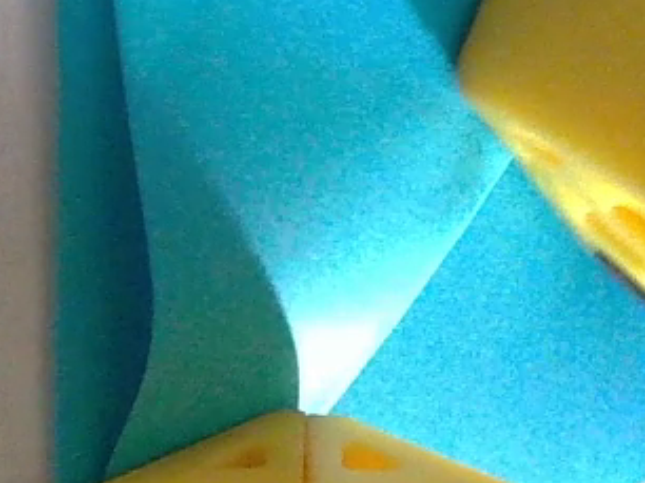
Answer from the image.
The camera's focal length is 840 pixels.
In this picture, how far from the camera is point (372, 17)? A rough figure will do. about 9cm
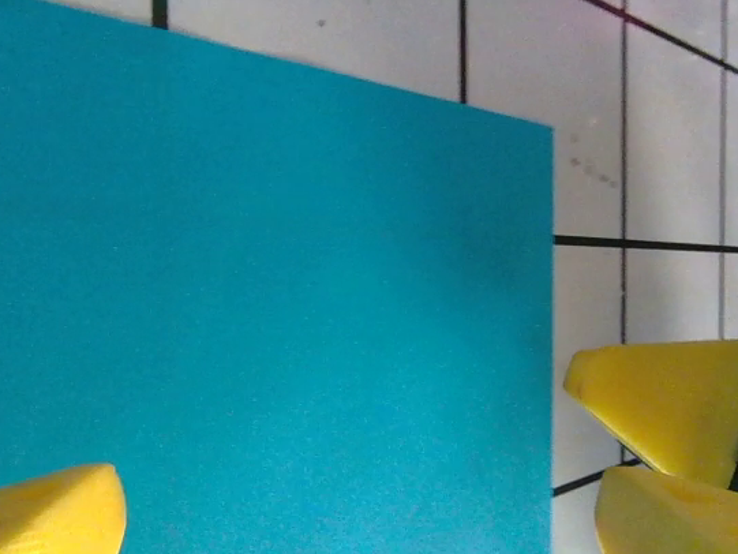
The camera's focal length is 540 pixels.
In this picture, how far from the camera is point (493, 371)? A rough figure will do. about 19cm
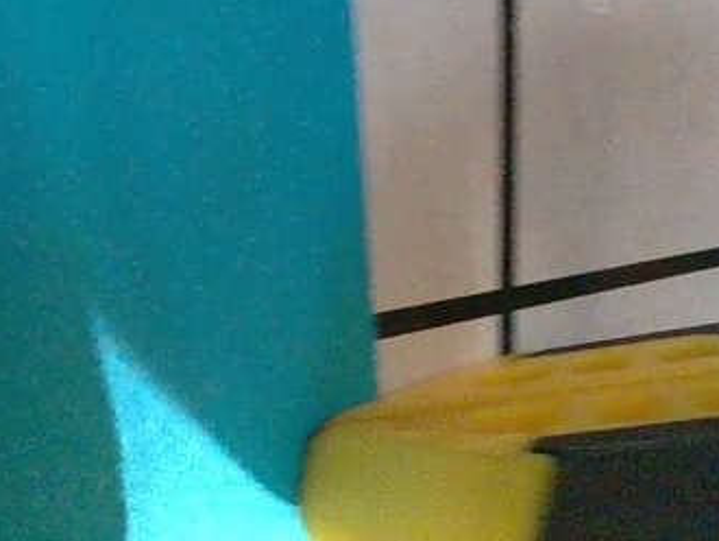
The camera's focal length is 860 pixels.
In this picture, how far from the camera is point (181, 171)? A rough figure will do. about 10cm
